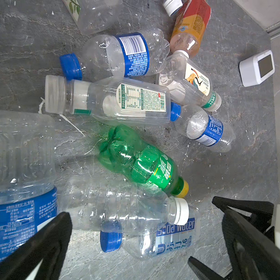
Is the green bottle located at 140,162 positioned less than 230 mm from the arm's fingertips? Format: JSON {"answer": true}
